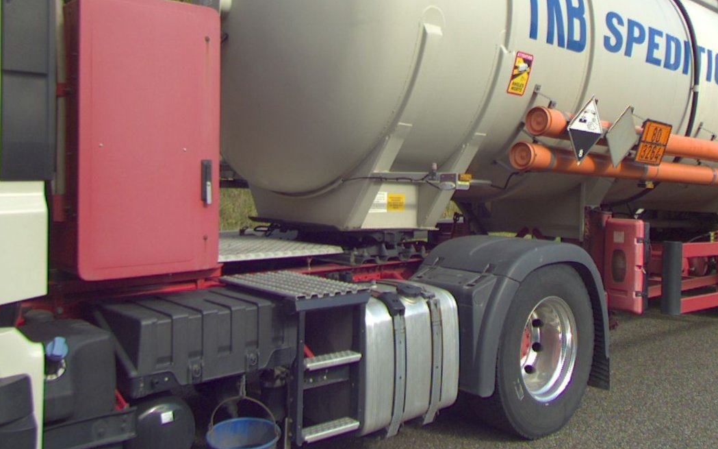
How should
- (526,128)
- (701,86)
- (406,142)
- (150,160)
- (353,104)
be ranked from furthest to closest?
(701,86) > (526,128) > (406,142) > (353,104) > (150,160)

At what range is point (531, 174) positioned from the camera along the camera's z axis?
4933mm

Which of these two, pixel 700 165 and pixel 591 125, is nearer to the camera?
pixel 591 125

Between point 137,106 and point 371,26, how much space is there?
4.39 feet

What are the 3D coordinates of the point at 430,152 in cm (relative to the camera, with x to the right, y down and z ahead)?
(43, -42, 406)

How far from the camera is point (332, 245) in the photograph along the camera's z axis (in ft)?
15.2

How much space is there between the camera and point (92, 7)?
2.64 m

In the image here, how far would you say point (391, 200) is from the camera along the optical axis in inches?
166

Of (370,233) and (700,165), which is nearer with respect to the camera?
(370,233)

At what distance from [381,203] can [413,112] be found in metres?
0.59

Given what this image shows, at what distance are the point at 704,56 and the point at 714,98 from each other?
1.39 ft

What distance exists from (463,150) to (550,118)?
1.78ft

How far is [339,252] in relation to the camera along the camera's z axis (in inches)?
162

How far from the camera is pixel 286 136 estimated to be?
389 cm

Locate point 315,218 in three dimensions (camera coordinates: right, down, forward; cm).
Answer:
(-28, -4, 430)

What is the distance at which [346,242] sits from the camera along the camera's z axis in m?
4.09

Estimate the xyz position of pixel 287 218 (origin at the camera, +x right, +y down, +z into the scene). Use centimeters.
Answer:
(-46, -4, 443)

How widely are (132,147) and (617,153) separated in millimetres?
3230

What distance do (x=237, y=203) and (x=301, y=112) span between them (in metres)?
0.96

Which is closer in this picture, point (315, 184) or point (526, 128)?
point (315, 184)

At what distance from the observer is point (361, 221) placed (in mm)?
3992

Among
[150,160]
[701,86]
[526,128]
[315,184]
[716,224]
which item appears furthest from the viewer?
[716,224]

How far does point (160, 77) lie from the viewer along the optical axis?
267 cm
